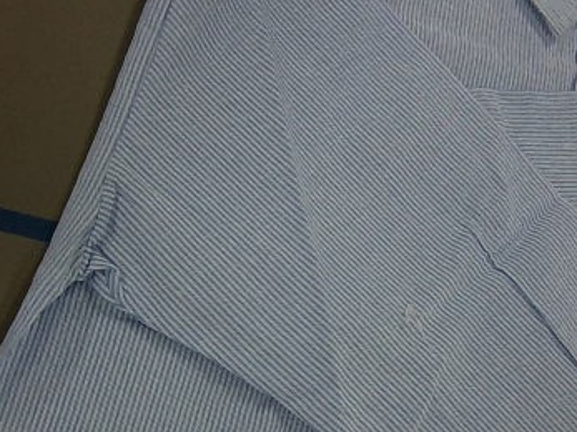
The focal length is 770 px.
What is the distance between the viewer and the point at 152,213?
34.8cm

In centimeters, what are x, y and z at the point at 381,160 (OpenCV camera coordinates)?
(4.6, -2.8, 38.9)

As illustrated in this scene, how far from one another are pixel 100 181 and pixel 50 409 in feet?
0.33

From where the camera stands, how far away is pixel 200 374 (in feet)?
1.10

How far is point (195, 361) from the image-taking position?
13.19 inches

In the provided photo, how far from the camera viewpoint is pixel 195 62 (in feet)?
1.23

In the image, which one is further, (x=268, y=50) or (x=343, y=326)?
(x=268, y=50)

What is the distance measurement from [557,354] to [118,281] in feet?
0.72

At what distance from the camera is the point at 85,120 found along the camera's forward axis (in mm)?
353

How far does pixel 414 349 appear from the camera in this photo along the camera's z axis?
36.4 centimetres

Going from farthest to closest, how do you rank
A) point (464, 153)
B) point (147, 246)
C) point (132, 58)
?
point (464, 153), point (132, 58), point (147, 246)

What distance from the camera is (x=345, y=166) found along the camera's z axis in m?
0.38

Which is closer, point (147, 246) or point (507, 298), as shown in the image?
point (147, 246)

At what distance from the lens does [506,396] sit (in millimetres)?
373

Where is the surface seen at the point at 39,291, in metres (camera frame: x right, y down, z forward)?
(-0.101, 0.031, 0.312)

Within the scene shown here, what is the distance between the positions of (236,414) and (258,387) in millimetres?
15

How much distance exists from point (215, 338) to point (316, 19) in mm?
171

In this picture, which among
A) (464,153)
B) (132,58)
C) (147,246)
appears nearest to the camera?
(147,246)

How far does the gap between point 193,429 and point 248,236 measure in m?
0.09

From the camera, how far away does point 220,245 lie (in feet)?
1.15

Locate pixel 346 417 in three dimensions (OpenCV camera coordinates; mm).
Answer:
(27, 92, 348)

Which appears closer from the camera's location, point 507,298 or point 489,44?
point 507,298

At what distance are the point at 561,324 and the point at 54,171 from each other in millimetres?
256
